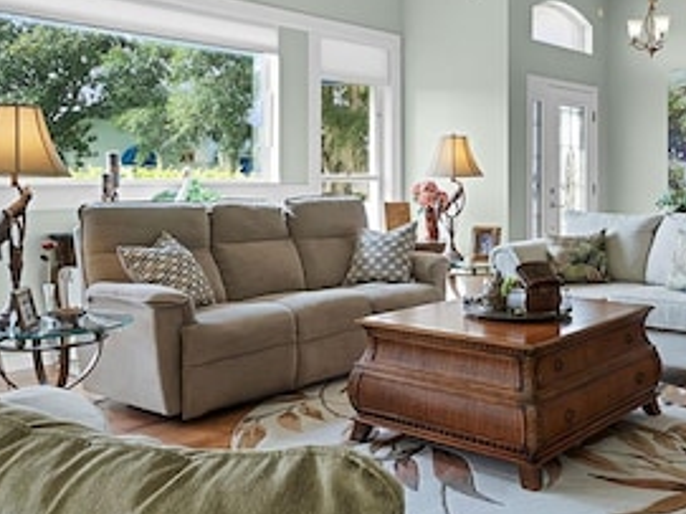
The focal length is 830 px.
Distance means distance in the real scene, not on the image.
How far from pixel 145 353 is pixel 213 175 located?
2.33 meters

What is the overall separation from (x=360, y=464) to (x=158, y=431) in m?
3.17

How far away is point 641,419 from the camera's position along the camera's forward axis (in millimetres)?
3745

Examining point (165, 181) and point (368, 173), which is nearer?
point (165, 181)

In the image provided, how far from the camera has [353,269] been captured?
17.0 feet

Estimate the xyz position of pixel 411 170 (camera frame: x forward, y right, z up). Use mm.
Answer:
(7168, 608, 756)

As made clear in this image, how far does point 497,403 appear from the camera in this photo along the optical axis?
3096 mm

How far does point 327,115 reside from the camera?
6.71 metres

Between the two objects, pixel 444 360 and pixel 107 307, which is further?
pixel 107 307

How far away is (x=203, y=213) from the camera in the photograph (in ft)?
15.6

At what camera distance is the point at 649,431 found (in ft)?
11.7

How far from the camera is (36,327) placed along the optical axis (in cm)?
332

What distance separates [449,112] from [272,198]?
1685mm

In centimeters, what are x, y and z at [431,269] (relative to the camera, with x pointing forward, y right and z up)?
(518, 56, -7)

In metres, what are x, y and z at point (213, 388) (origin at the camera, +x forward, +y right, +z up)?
(4.00, -0.57, -0.59)

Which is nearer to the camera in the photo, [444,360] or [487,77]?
[444,360]

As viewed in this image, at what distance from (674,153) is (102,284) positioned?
5.46m

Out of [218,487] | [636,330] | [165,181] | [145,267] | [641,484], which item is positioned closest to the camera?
[218,487]

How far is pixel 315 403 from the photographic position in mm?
4207

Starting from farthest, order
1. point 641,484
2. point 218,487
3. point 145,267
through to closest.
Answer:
point 145,267 → point 641,484 → point 218,487

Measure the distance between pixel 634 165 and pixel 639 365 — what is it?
15.0 ft

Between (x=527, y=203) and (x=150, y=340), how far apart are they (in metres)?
3.86

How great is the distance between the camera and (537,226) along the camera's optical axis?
698cm
